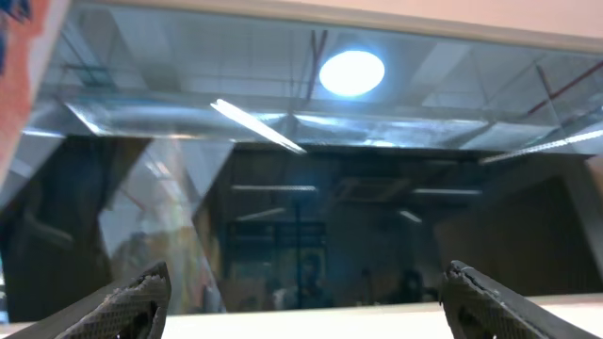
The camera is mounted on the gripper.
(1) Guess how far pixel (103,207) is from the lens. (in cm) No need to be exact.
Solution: 74
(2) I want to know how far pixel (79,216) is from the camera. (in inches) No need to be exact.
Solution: 28
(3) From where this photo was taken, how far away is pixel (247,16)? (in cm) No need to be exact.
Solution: 94
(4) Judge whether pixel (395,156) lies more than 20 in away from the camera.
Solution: yep
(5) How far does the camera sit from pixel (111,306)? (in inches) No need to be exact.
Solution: 3
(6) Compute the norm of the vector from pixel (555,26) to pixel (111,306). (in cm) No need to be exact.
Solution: 143
